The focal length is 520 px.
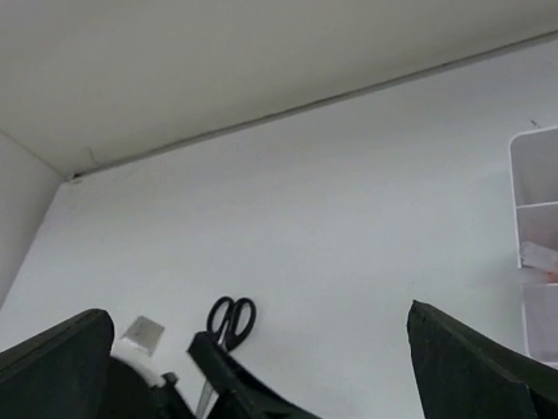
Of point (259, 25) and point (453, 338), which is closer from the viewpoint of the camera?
point (453, 338)

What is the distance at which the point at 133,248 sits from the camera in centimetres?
76.2

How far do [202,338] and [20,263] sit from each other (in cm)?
71.2

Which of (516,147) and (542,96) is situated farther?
(542,96)

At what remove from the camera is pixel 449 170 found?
21.75 inches

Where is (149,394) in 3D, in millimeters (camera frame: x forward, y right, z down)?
(267, -69, 98)

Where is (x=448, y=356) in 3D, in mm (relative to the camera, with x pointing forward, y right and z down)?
(113, 38, 33)

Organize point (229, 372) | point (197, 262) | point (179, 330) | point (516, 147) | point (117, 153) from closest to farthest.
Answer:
point (229, 372) < point (516, 147) < point (179, 330) < point (197, 262) < point (117, 153)

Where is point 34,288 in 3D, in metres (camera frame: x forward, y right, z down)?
(0.839, -0.401, 0.129)

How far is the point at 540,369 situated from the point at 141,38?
723 millimetres

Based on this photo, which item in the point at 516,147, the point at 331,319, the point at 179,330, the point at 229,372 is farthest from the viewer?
the point at 179,330

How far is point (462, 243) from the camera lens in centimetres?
49.3

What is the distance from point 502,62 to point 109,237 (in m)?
0.598

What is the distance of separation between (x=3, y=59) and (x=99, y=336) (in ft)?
2.649

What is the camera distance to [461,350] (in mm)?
105

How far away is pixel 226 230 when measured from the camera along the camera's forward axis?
0.678 m

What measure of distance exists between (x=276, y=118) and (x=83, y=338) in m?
0.671

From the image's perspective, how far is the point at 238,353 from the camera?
55.2cm

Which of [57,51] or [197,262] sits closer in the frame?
[197,262]

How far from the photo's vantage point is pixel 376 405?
1.453 feet

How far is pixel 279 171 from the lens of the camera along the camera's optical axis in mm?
693

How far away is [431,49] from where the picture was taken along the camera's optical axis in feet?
2.152

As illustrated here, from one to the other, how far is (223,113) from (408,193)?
0.365m
